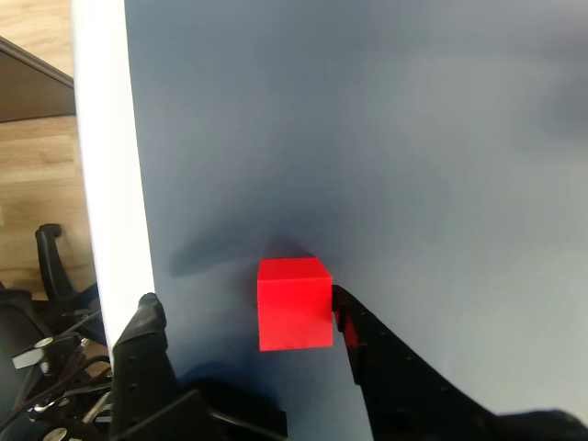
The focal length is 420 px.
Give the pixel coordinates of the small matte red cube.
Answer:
(294,304)

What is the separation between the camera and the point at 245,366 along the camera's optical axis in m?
0.194

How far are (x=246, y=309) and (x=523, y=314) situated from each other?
0.160m

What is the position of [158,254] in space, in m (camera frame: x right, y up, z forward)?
(-0.058, -0.021, 0.185)

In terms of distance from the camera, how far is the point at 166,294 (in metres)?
0.187

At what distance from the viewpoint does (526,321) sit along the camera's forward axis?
21.0 cm

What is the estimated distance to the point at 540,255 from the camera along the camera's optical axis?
205 millimetres

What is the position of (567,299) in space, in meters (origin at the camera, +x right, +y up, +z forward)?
(0.181, -0.059, 0.212)

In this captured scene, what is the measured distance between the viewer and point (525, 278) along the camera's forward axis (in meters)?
0.206

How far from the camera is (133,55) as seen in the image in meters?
0.173

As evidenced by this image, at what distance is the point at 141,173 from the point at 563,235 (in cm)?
23.6

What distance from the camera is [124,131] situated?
0.176 m

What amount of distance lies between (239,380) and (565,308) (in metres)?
0.205

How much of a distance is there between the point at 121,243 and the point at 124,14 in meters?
0.109

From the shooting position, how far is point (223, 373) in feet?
0.635
